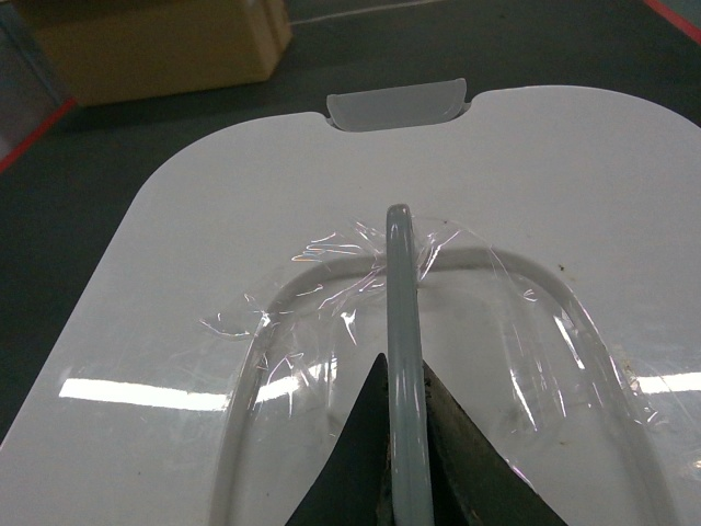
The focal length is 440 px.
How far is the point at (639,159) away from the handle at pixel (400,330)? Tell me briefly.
0.136 metres or so.
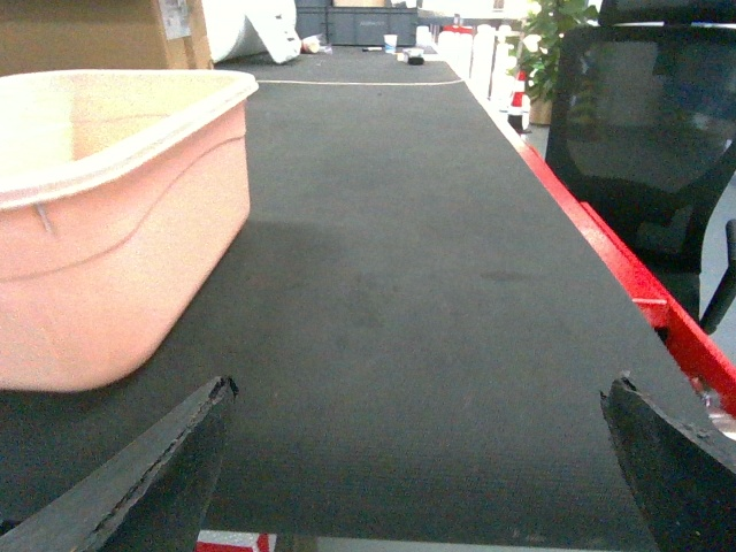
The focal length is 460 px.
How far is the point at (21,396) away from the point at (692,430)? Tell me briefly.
0.354 metres or so.
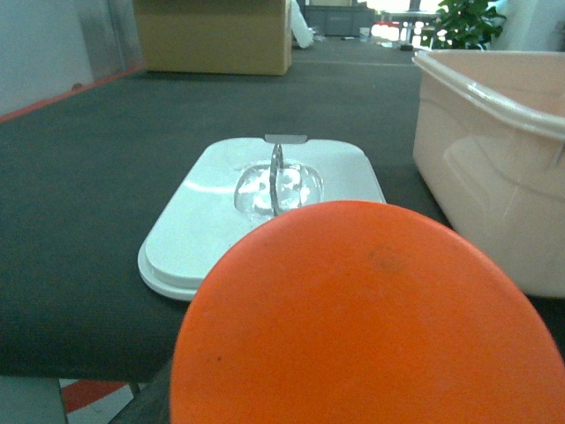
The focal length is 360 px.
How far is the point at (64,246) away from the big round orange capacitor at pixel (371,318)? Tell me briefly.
0.361 metres or so.
